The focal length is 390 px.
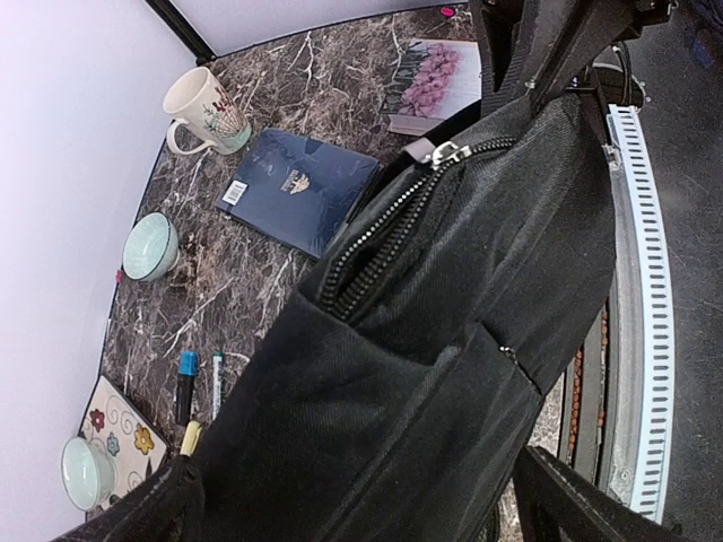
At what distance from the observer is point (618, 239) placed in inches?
14.14

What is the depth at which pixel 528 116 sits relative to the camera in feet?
0.39

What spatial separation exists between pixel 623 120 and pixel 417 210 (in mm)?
481

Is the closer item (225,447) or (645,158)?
(225,447)

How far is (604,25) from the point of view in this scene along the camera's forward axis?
0.10m

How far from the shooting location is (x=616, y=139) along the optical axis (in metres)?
0.39

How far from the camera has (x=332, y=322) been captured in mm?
98

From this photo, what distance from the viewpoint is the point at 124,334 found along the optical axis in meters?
0.58

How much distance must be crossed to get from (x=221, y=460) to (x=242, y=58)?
0.83 meters

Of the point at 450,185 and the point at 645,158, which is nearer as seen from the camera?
the point at 450,185

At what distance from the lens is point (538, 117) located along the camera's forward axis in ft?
0.39

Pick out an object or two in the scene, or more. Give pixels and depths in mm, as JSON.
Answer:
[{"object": "flowered tile", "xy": [119, 434], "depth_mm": 506}, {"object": "small cup", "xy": [85, 472], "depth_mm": 462}, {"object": "dark blue notebook", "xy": [296, 190], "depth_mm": 508}]

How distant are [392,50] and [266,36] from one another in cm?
37.7

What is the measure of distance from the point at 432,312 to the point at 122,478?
2.039 feet

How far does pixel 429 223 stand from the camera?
0.10 m

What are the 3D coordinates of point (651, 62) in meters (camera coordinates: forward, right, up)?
(0.397, 0.447, 0.313)

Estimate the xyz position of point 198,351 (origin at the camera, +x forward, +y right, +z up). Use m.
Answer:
(0.509, -0.216, -0.111)

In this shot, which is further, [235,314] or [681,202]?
[235,314]
